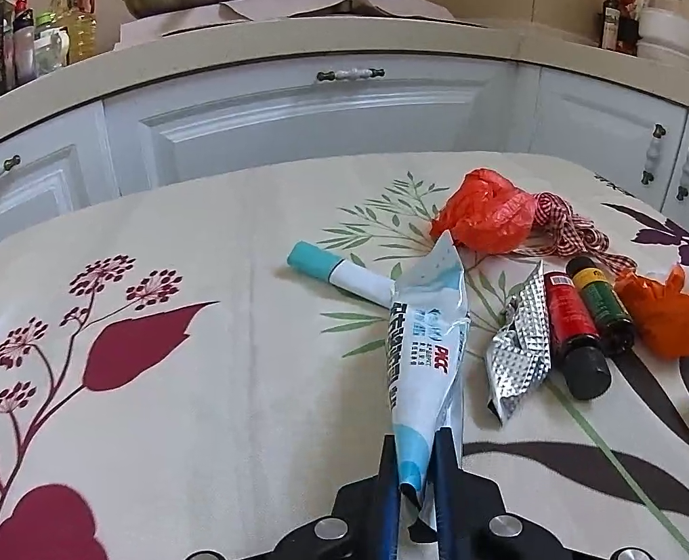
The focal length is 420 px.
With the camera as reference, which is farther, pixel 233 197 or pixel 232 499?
pixel 233 197

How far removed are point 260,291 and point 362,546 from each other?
0.176 metres

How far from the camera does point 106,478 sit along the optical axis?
13.3 cm

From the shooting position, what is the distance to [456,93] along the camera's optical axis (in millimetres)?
762

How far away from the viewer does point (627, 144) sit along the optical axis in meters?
0.615

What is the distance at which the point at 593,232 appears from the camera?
0.245 m

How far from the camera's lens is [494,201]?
0.224 metres

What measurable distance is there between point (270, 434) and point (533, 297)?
0.427 feet

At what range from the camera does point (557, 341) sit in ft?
0.539

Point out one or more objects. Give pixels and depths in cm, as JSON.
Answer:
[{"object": "silver blister pack", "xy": [518, 356], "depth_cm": 15.8}, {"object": "flowered cloth", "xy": [106, 363], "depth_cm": 19.1}, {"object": "teal-capped tube", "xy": [337, 271], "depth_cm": 22.5}]

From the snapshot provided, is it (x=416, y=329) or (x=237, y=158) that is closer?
(x=416, y=329)

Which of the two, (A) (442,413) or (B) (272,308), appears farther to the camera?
(B) (272,308)

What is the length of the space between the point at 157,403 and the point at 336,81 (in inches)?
23.81

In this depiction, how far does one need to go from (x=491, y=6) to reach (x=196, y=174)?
2.865 ft

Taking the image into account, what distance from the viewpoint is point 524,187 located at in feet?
1.205

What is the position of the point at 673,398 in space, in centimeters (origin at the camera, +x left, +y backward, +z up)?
(-15.3, -14.4, -5.1)

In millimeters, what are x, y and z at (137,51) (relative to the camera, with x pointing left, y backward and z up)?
(299, -466, 326)

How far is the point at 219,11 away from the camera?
629 mm
